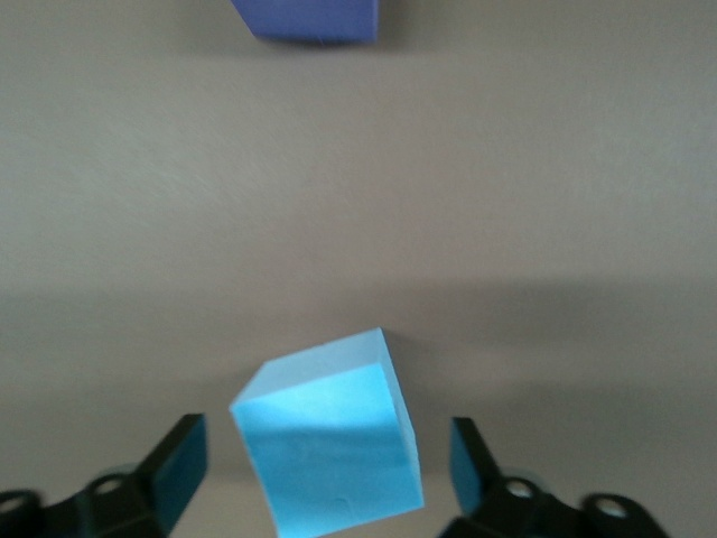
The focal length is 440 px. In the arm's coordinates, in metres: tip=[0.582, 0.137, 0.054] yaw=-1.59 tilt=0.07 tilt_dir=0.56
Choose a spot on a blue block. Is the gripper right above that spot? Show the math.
Blue block: at (331, 443)
Going straight down, the gripper lands at: (332, 428)
Error right in the image ≈ 0.000 m
Error up in the image ≈ -0.002 m
Image right, in the arm's axes = (cos(yaw), sin(yaw)) = (cos(-1.59), sin(-1.59)) = (-0.019, -1.000)
Image up, in the arm's axes = (-sin(yaw), cos(yaw)) = (1.000, -0.019)
Move = error right × image right + error up × image up = 0.000 × (-0.019, -1.000) + (-0.002) × (1.000, -0.019) = (-0.002, 0.000) m
New position = tip + move = (0.582, 0.137) + (-0.002, 0.000) = (0.580, 0.137) m
Length of the move = √((-0.002)² + 0.000²) = 0.002 m
Lined up (within 0.02 m)? 0.002 < 0.02, so yes
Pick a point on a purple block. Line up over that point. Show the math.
Purple block: at (308, 17)
Going straight down, the gripper lands at: (332, 428)
Error right in the image ≈ -0.010 m
Error up in the image ≈ 0.163 m
Image right, in the arm's axes = (cos(yaw), sin(yaw)) = (cos(-1.59), sin(-1.59)) = (-0.019, -1.000)
Image up, in the arm's axes = (-sin(yaw), cos(yaw)) = (1.000, -0.019)
Move = error right × image right + error up × image up = -0.010 × (-0.019, -1.000) + 0.163 × (1.000, -0.019) = (0.163, 0.007) m
New position = tip + move = (0.582, 0.137) + (0.163, 0.007) = (0.745, 0.144) m
Length of the move = √(0.163² + 0.007²) = 0.163 m
Lined up to begin with (within 0.02 m)? 0.163 ≥ 0.02, so no
